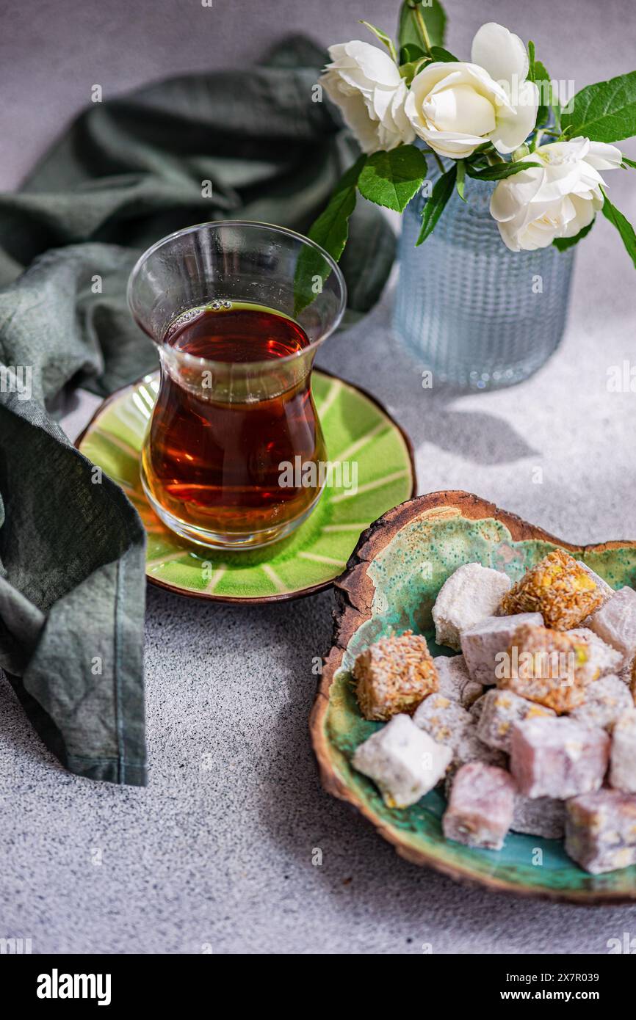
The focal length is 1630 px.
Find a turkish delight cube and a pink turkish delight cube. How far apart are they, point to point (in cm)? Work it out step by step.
Turkish delight cube: pixel (554, 591), depth ≈ 48.7 cm
Pink turkish delight cube: pixel (557, 757), depth ≈ 44.4 cm
Difference across the image ≈ 4.3 cm
Depth difference = 48.7 - 44.4 = 4.3 cm
Distance = √(difference across the image² + depth difference²) = √(4.3² + 4.3²) = 6.1 cm
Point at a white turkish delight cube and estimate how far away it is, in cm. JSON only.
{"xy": [402, 761], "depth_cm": 45.2}
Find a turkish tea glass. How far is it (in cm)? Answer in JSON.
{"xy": [236, 379], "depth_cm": 49.1}
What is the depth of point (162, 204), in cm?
65.1
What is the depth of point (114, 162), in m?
0.665
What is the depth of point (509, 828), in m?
0.459
